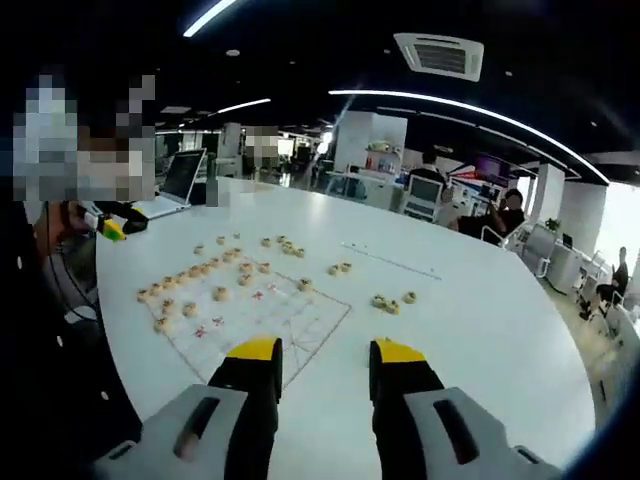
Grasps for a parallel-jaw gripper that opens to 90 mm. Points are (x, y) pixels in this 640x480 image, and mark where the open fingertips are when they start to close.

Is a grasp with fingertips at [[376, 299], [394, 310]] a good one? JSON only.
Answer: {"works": false, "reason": "too_narrow"}

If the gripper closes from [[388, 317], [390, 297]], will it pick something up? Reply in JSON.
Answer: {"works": true}

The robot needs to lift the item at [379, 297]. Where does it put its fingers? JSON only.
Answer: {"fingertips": [[380, 314], [394, 298]]}

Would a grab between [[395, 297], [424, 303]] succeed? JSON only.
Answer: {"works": true}

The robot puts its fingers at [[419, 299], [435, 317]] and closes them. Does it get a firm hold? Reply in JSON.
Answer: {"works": false, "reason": "misses"}

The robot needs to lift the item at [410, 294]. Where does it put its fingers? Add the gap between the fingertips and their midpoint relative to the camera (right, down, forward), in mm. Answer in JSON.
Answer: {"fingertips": [[399, 295], [419, 302]], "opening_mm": 44, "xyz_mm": [158, 110, 368]}

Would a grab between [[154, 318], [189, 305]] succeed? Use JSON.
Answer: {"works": false, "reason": "slips"}

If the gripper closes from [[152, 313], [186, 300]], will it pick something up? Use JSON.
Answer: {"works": true}

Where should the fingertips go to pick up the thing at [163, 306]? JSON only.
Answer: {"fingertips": [[159, 305], [179, 308]]}

